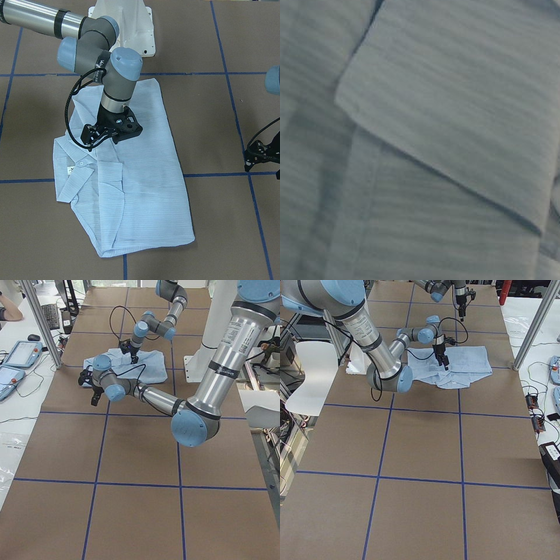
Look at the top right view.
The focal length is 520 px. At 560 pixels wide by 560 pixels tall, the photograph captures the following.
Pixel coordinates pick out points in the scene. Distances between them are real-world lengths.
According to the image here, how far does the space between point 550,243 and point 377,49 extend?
0.09 metres

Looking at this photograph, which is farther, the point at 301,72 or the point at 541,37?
the point at 541,37

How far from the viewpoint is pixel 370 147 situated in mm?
162

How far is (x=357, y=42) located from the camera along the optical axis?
0.538 ft

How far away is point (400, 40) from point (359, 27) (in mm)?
15

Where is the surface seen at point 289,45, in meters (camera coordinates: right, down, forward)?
(-0.040, -0.029, 0.155)

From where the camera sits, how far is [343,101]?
157 mm

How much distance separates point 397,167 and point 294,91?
0.04 m

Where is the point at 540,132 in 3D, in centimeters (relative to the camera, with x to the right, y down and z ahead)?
(3.9, -0.3, 17.0)

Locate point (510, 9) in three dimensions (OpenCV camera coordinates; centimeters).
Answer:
(3.1, -4.5, 17.8)

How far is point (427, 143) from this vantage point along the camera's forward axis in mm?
164

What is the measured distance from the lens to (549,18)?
0.18 meters

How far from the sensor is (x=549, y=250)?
19.4cm

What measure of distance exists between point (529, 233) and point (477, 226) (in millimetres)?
16

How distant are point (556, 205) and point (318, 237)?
8.8 centimetres

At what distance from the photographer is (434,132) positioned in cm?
16.6

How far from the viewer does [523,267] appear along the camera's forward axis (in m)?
0.17

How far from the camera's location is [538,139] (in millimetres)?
169

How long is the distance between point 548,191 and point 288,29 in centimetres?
9.6
